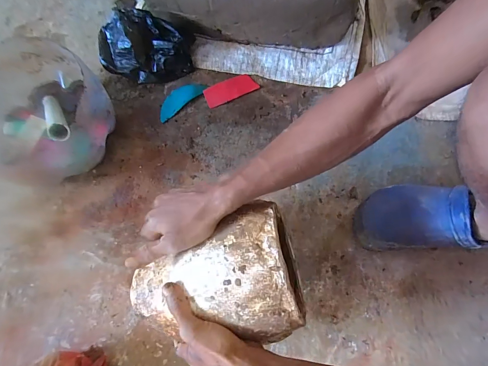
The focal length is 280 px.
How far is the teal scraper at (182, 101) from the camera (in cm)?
59.0
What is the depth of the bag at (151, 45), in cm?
57.2
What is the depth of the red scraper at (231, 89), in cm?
59.0
